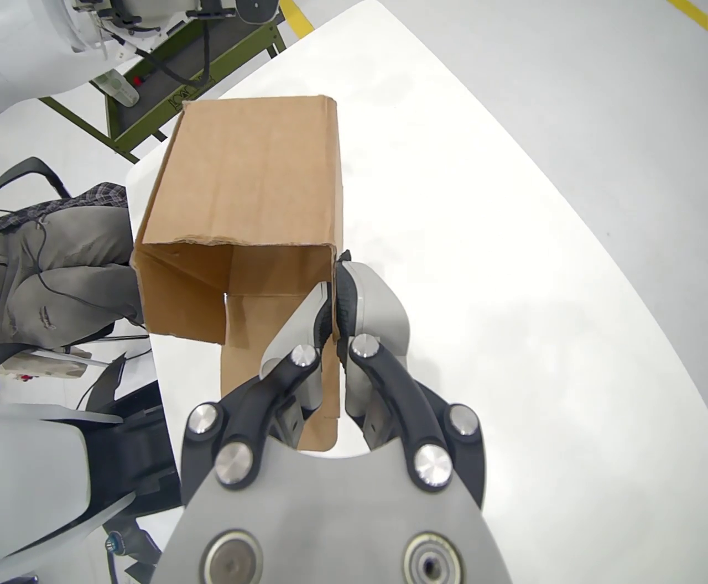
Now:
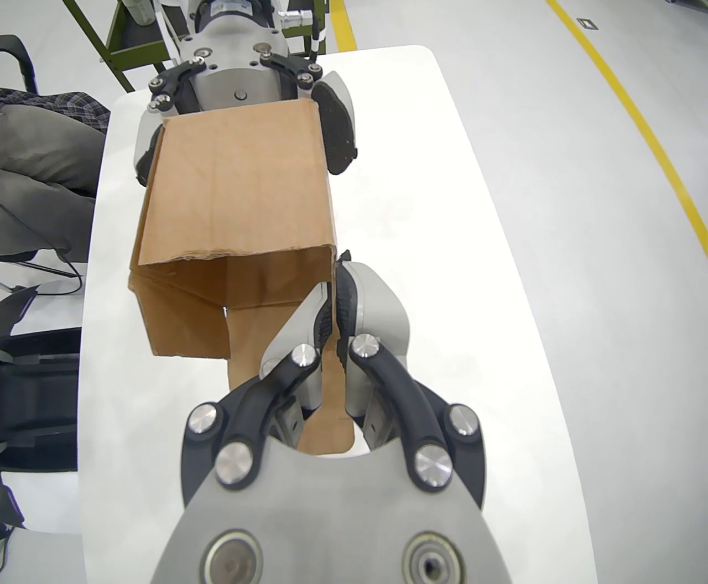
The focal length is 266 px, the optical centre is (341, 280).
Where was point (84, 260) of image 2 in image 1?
hidden
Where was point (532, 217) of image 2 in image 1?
[562, 128]
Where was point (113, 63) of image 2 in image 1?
[120, 148]
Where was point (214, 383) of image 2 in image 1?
hidden
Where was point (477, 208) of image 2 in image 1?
[473, 131]
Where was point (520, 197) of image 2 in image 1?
[541, 112]
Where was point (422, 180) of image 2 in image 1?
[406, 128]
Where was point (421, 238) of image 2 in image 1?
[423, 185]
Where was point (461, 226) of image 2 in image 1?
[461, 157]
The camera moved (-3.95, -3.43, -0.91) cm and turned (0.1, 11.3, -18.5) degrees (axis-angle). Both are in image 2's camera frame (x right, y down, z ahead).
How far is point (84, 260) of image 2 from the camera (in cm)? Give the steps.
In image 1: hidden, so can't triangulate
Depth by eye ≈ 58.4 cm
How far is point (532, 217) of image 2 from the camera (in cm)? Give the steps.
In image 1: (562, 128)
Lens distortion: too large to triangulate
Depth by eye ≈ 107.8 cm
